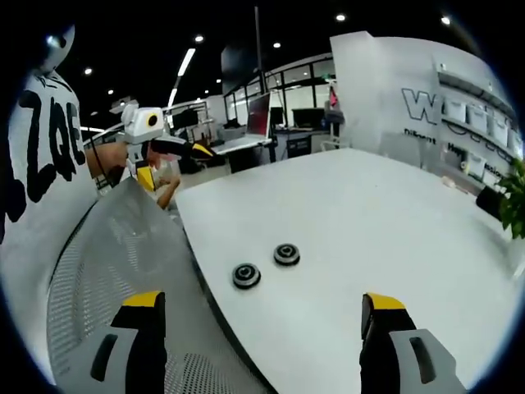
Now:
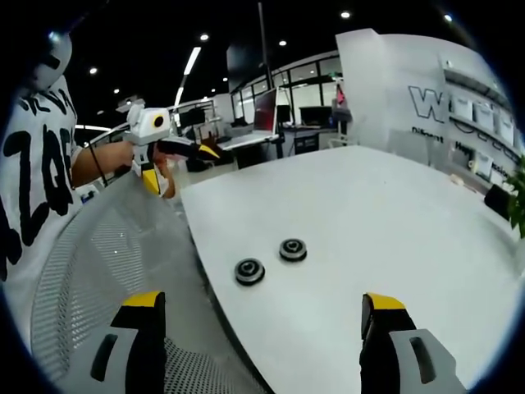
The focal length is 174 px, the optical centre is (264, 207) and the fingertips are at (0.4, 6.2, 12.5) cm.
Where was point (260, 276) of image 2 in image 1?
[256, 280]
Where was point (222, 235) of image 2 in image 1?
[218, 239]
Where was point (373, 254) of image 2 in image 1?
[365, 257]
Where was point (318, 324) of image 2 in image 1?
[313, 325]
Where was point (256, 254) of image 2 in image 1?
[252, 259]
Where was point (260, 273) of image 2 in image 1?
[256, 277]
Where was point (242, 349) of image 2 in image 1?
[242, 349]
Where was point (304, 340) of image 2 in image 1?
[300, 340]
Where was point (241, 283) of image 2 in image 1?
[238, 287]
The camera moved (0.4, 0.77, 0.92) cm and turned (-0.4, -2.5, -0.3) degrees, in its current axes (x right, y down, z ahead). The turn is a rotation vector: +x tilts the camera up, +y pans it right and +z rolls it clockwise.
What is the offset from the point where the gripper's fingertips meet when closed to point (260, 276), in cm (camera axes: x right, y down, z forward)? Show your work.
Same point in image 1: (256, 280)
Lens distortion: small
Corrected for the turn = (256, 280) rotated by (0.4, 2.5, 0.3) degrees = (263, 278)
Parallax in x = 263 - 260 = 3 px, too small to triangulate
Depth by eye ≈ 22.3 cm
Right of the camera ≈ -0.6 cm
Down from the camera ≈ 9.3 cm
From the fingertips = (right, down, depth) - fingertips = (-0.6, 9.3, 22.3) - (0.4, 6.2, 12.5) = (-1.0, 3.1, 9.8) cm
Between the fingers? no
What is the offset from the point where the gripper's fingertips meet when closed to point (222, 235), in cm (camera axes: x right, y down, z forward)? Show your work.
Same point in image 1: (218, 239)
Lens distortion: small
Corrected for the turn = (218, 239) rotated by (0.4, 2.5, 0.3) degrees = (226, 237)
Parallax in x = 226 - 222 = 4 px, too small to triangulate
Depth by eye ≈ 32.6 cm
Right of the camera ≈ -8.1 cm
Down from the camera ≈ 5.4 cm
From the fingertips = (right, down, depth) - fingertips = (-8.1, 5.4, 32.6) - (0.4, 6.2, 12.5) = (-8.5, -0.8, 20.1) cm
Between the fingers? no
